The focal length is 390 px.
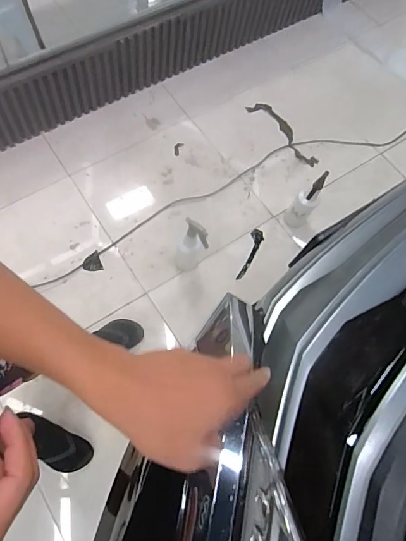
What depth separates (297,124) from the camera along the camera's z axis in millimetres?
1776

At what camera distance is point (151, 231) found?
1466 millimetres

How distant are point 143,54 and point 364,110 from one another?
3.305 feet

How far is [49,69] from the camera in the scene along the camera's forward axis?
1.33m

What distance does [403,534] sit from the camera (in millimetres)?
294

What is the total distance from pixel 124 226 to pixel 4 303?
1209mm

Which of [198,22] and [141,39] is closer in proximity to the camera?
[141,39]

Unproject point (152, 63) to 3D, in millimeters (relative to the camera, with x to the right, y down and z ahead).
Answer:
(-230, -914, 1669)

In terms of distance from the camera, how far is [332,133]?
1768 millimetres

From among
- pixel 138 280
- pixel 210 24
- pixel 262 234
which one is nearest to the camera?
pixel 138 280

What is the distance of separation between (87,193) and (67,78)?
1.444 feet

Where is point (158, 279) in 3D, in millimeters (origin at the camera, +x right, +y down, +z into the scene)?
(-171, 31, 1399)

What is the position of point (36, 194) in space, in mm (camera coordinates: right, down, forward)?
(-664, -302, 1461)

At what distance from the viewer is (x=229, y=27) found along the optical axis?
5.801ft

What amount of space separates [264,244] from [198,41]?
1.04 m

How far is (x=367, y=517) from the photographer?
0.981 feet

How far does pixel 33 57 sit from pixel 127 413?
1503 millimetres

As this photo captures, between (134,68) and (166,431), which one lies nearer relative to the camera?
(166,431)

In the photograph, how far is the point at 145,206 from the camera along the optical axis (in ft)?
4.94

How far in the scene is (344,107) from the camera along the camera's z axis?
5.905 feet

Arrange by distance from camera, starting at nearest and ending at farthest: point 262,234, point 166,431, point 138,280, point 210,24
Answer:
point 166,431, point 138,280, point 262,234, point 210,24

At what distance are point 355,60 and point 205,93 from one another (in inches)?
30.05

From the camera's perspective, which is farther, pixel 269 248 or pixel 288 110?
pixel 288 110
